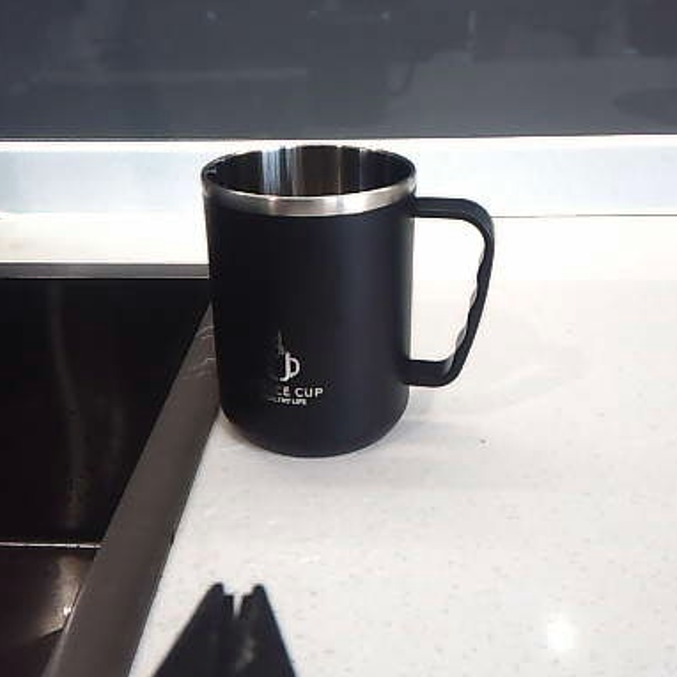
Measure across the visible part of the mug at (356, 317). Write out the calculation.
Physical size ≈ 12.2 cm
Endpoints: (343, 146), (366, 443)
Size in pixels = √((366 - 343)² + (443 - 146)²) = 298 px
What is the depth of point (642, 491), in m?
0.30
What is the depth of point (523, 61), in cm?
58.6
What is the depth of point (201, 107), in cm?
60.9
